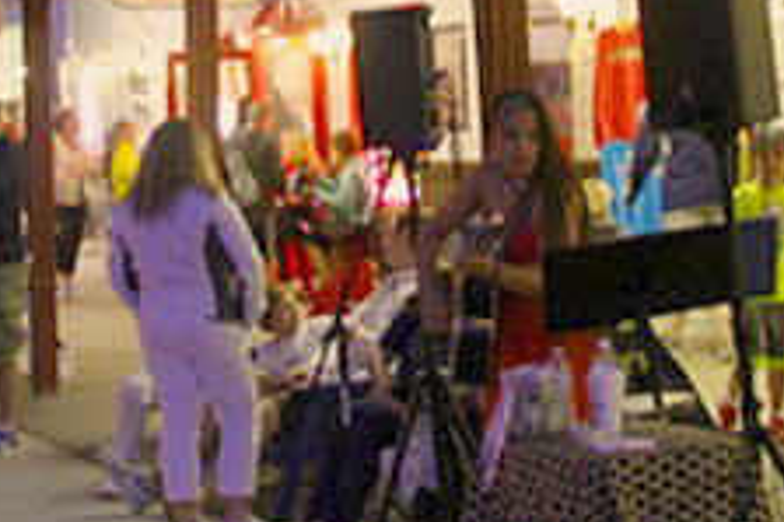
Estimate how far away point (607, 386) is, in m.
6.258
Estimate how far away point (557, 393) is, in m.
6.340
